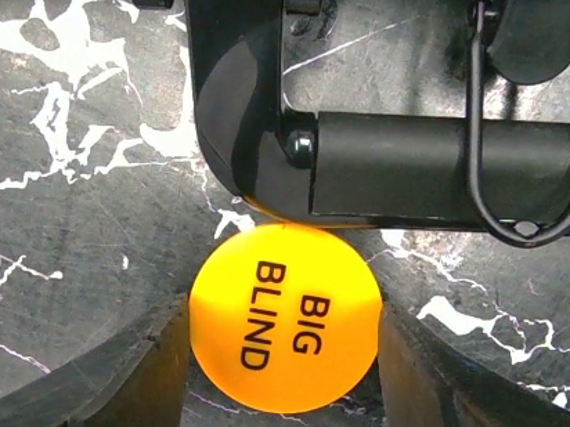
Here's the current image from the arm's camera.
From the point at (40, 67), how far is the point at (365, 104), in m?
0.078 m
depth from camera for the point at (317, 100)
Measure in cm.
14.5 cm
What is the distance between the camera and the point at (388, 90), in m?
0.144 m
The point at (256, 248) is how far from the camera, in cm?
14.5 cm
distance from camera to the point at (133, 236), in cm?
14.9 cm
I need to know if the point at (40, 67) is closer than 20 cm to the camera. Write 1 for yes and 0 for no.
1
